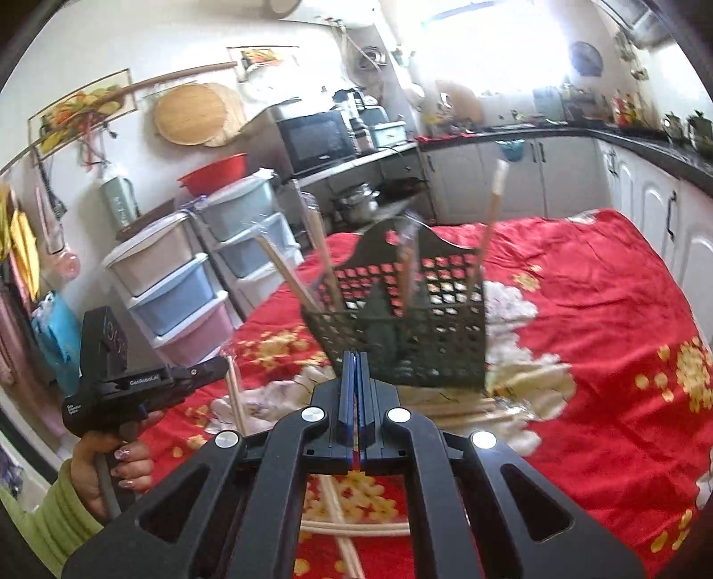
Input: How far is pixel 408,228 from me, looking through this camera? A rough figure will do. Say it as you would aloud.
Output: one hundred fifty-seven millimetres
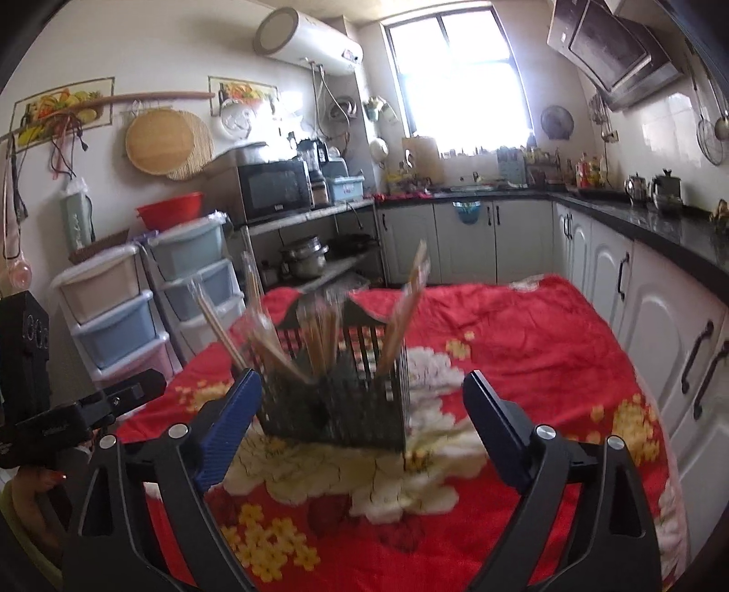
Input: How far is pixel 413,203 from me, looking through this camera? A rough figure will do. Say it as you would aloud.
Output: one thousand eight hundred thirty millimetres
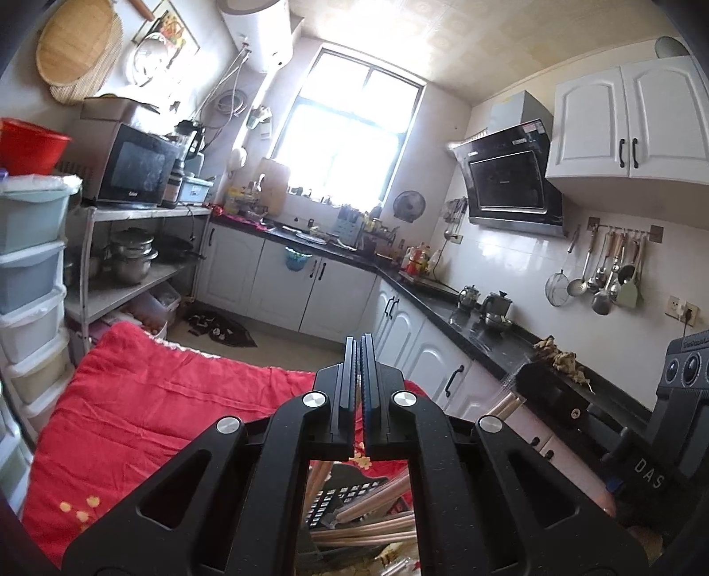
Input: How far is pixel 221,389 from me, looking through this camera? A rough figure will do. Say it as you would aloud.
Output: four hundred fifty-two millimetres
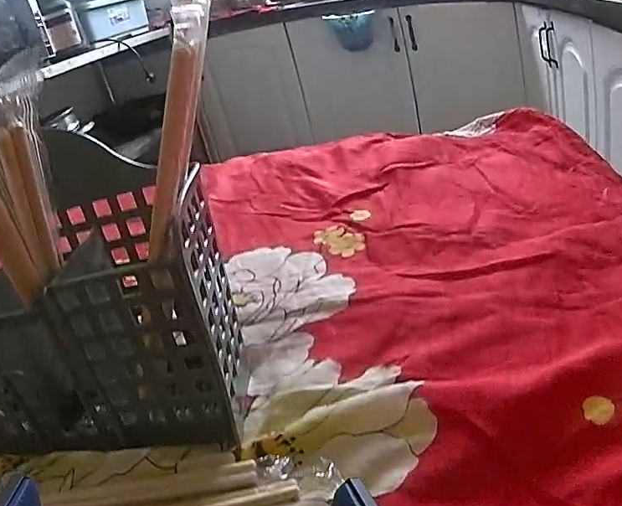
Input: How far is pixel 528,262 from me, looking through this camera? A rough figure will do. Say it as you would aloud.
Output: three hundred seventeen millimetres
